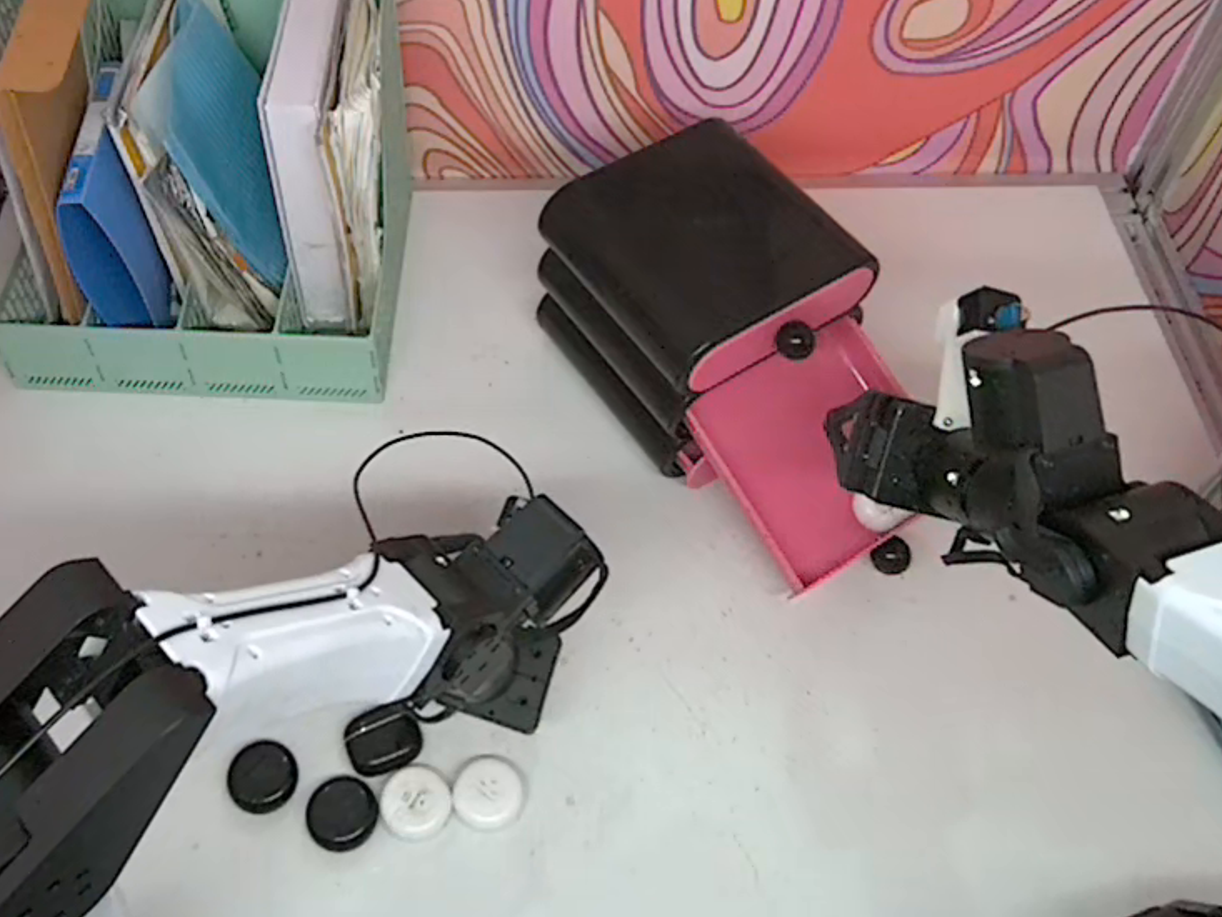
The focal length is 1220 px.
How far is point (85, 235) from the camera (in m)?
0.929
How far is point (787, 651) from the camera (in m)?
0.930
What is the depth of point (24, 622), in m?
0.490
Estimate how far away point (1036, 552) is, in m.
0.617
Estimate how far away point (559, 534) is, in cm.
72.5
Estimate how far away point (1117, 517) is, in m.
0.603
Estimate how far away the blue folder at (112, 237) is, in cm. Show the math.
Real span ≈ 16.0 cm
Opposite edges: (85, 145), (140, 329)
Apparent span = √((140 − 85)² + (329 − 145)²) = 192 px
Depth = focal length × real span / apparent span = 1220 × 16.0 / 192 = 101.7 cm
